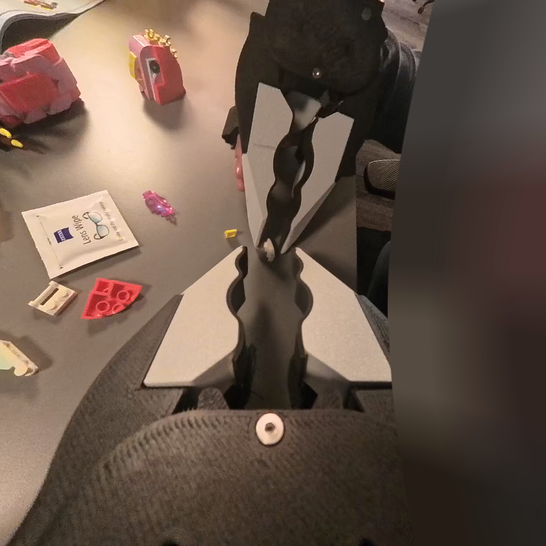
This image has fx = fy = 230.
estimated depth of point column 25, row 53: 16.1 centimetres
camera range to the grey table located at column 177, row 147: 20.5 centimetres
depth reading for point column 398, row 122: 25.3 centimetres
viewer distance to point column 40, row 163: 16.7 centimetres
